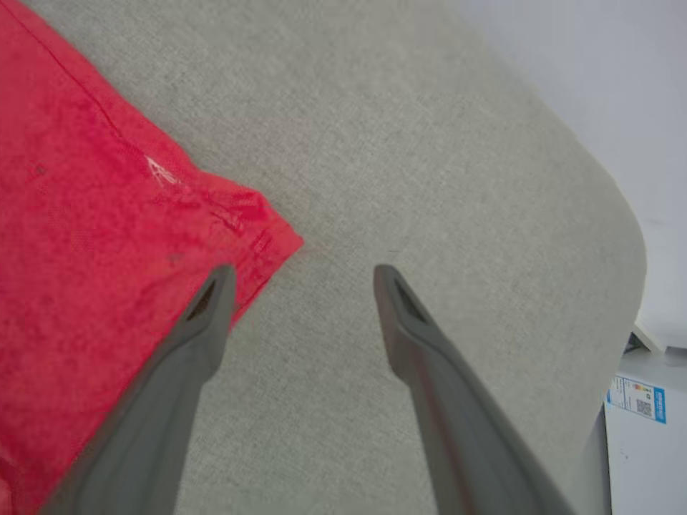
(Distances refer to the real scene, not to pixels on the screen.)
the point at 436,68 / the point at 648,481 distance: 88.0 cm
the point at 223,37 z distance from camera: 18.3 cm
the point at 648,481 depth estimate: 70.1 cm
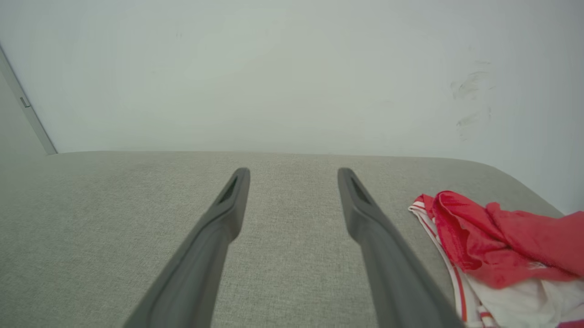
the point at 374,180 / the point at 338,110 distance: 29.4 cm
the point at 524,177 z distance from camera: 60.1 cm
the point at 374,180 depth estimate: 36.1 cm
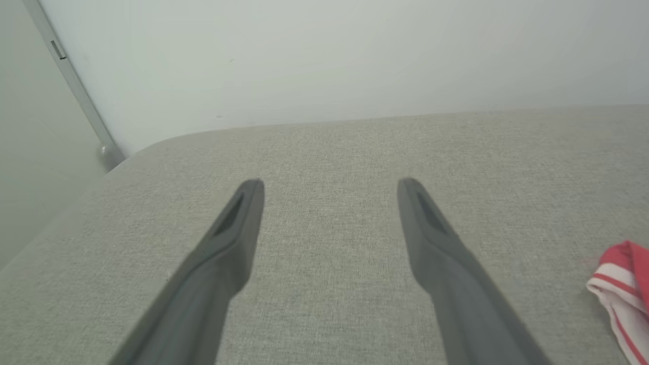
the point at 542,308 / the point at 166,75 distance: 70.1 cm
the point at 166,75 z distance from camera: 66.1 cm
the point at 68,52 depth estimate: 66.7 cm
